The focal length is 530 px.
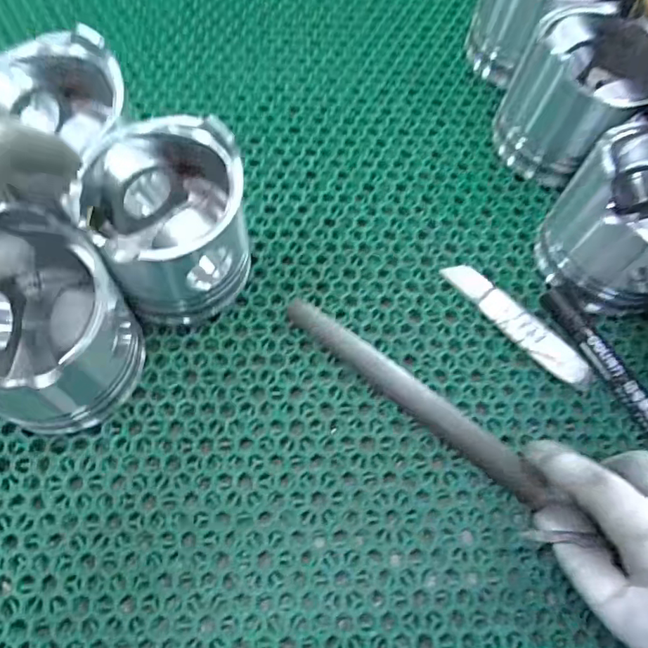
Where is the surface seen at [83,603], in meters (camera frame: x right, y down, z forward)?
(-0.125, 0.146, 0.265)

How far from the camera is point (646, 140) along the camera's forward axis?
0.330 meters

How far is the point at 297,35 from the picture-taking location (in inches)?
17.63

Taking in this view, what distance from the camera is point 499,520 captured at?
0.299 metres

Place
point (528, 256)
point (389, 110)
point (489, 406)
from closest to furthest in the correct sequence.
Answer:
point (489, 406)
point (528, 256)
point (389, 110)

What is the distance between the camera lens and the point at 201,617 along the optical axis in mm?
267

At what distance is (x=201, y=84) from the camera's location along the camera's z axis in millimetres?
423

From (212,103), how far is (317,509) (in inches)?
12.11

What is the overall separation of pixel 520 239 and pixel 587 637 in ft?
0.806

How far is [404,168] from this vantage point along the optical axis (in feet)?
1.313

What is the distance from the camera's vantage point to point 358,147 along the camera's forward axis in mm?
405

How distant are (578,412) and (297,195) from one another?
0.762 feet

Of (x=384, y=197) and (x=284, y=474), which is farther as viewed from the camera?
(x=384, y=197)

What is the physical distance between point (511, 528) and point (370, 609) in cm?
9.1

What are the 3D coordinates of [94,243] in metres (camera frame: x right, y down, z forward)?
(-0.113, -0.039, 0.262)

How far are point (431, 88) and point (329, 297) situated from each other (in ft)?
0.664

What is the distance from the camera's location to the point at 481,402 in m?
0.329

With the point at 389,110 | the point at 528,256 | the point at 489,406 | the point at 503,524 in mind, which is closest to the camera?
the point at 503,524

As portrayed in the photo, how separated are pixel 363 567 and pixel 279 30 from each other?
1.345 ft

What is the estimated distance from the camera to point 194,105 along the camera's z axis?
0.415 m

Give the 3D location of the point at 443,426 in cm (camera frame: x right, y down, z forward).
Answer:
(7.1, 6.1, 31.5)

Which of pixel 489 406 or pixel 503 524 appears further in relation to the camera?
pixel 489 406

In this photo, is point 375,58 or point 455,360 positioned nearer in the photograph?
point 455,360
